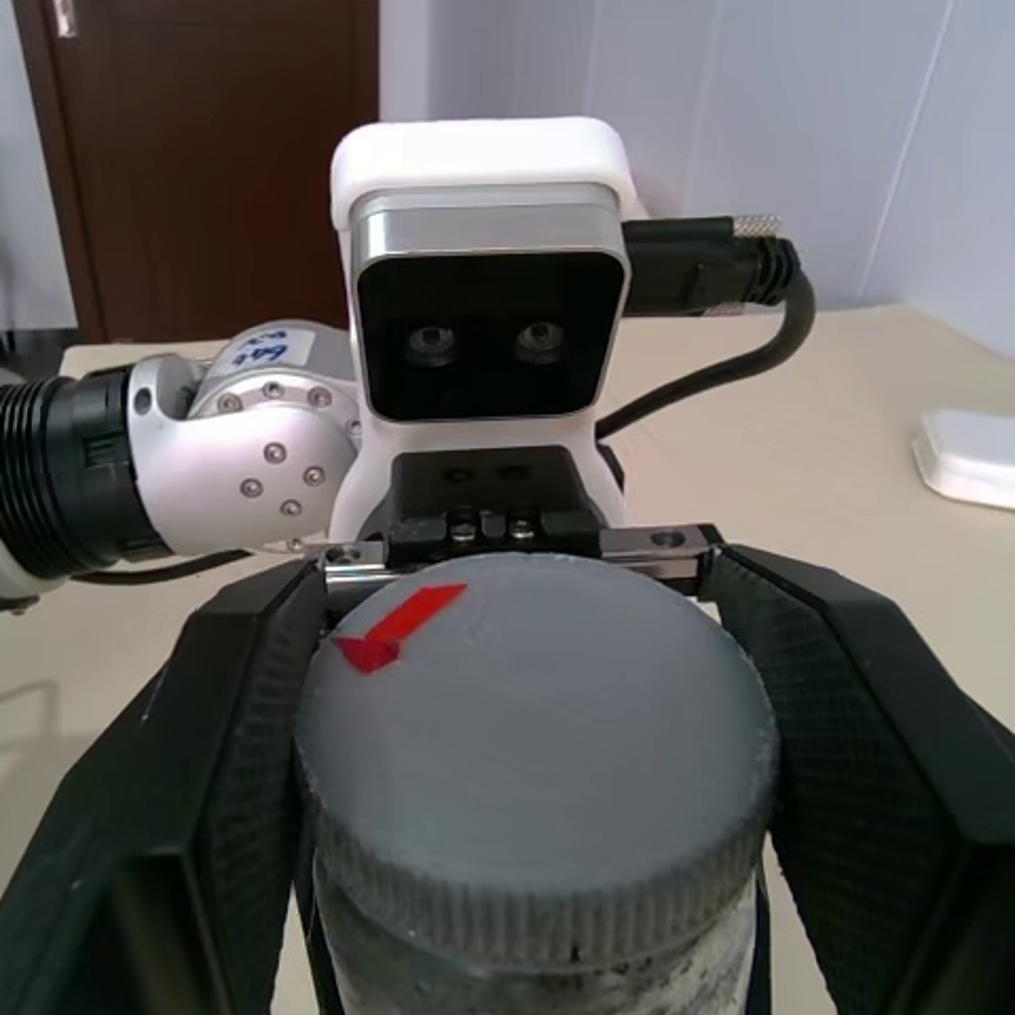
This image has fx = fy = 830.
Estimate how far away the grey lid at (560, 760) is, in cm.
7.6
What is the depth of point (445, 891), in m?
0.066
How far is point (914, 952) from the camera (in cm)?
6.2
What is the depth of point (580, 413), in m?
0.148
